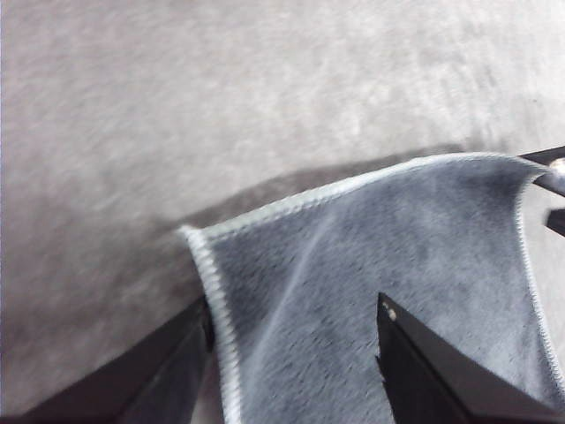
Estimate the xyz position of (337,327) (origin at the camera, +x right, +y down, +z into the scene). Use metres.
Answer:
(0.019, 0.050, 0.172)

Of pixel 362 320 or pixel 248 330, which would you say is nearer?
pixel 248 330

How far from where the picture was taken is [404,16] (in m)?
0.239

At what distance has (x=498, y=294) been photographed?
26.1 cm

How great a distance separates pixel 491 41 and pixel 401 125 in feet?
0.493

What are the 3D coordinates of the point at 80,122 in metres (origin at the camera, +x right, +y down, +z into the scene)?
(-0.064, -0.027, 0.121)

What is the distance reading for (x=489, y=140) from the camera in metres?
0.284

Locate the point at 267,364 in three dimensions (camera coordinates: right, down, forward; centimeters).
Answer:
(-0.9, 5.6, 14.7)

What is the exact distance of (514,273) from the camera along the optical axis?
27.9cm

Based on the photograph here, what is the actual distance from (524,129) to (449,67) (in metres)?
0.107

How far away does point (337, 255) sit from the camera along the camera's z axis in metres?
0.177

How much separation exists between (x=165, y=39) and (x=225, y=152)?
0.044 m

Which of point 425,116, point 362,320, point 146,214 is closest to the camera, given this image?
point 146,214

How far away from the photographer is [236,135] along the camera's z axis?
0.154 m

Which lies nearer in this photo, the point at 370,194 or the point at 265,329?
the point at 265,329

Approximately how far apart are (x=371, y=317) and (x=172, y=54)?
0.452ft

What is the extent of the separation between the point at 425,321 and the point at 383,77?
0.434ft

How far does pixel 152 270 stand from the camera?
0.420 feet

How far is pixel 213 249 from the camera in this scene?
12.8cm

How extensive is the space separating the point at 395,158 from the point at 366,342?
96mm

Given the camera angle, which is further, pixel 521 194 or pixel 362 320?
pixel 521 194

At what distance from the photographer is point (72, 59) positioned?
4.80 inches

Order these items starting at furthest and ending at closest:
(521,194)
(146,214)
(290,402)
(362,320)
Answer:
(521,194) → (362,320) → (290,402) → (146,214)
